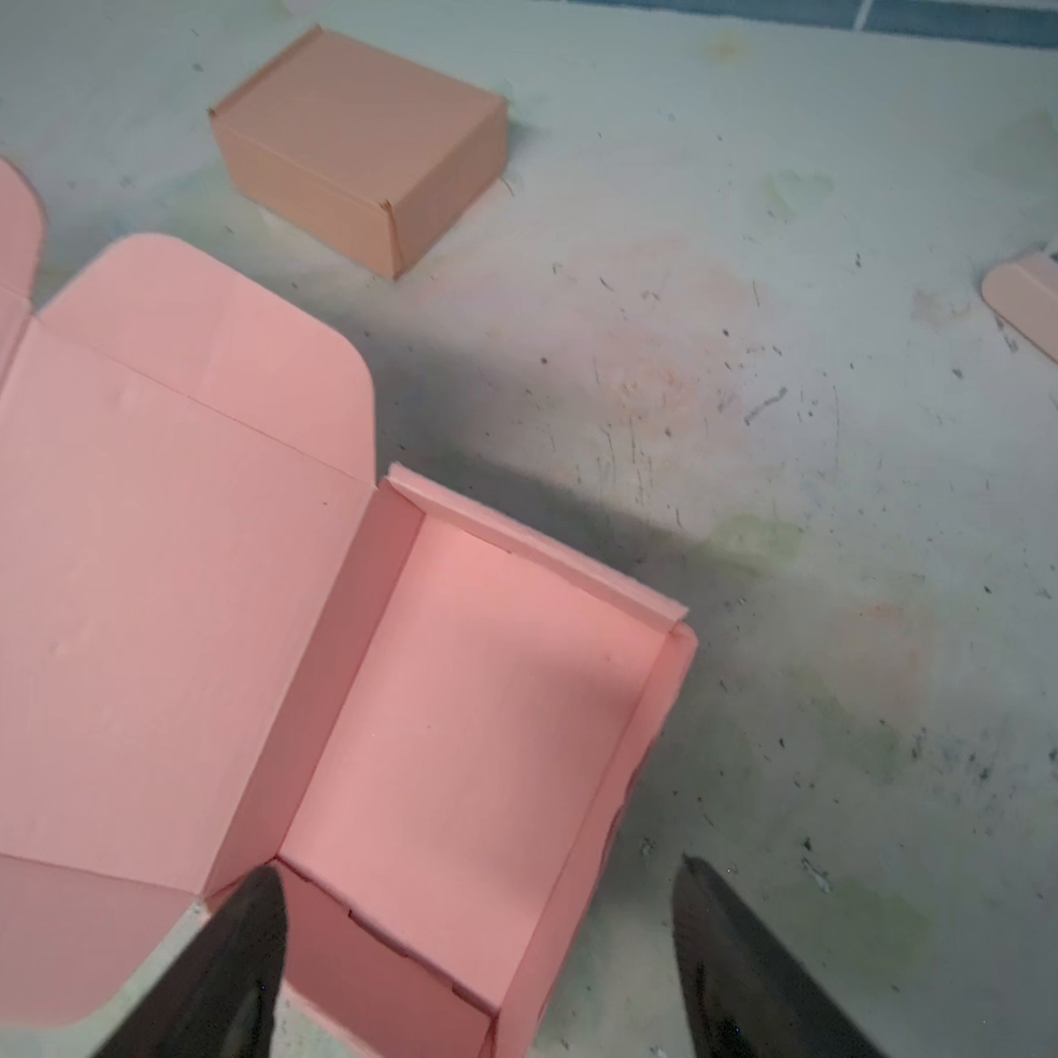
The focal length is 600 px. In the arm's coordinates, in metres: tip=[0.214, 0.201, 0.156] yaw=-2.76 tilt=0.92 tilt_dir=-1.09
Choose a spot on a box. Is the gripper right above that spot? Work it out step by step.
Box: pixel (358, 141)
Spot straight below the gripper: (511, 877)
Gap right in the image ≈ -0.073 m
Gap up in the image ≈ 0.353 m
Image right, in the arm's axes = (cos(yaw), sin(yaw)) = (cos(-2.76), sin(-2.76)) = (-0.928, -0.372)
Image up, in the arm's axes = (-sin(yaw), cos(yaw)) = (0.372, -0.928)
Move = gap right × image right + gap up × image up = -0.073 × (-0.928, -0.372) + 0.353 × (0.372, -0.928) = (0.199, -0.300) m
Goal = tip + move = (0.214, 0.201) + (0.199, -0.300) = (0.413, -0.099) m
Distance to move = √(0.199² + (-0.300)²) = 0.360 m
Lined up (within 0.02 m)? 0.360 ≥ 0.02, so no
